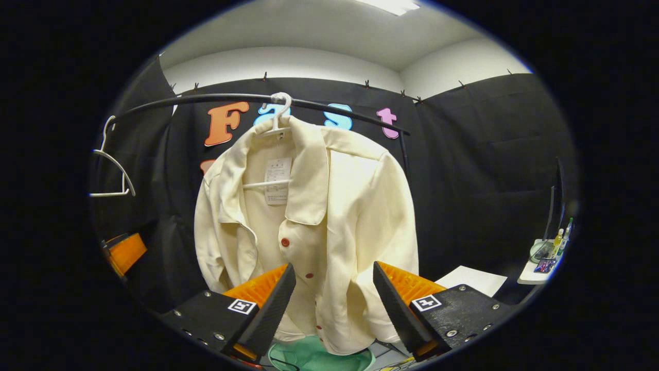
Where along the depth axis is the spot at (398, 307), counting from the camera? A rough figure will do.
Somewhere near 70 mm.
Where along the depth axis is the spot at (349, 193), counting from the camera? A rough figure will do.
Somewhere near 222 mm.
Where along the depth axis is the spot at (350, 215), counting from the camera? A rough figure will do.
Somewhere near 215 mm.
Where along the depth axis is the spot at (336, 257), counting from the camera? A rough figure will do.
Somewhere near 204 mm.
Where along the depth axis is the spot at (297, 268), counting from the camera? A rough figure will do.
Somewhere near 269 mm.
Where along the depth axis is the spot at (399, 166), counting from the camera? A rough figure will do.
Somewhere near 233 mm.
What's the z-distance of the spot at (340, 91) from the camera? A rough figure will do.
Approximately 1060 mm.
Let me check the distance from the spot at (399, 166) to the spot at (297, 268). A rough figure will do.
Roughly 267 mm.
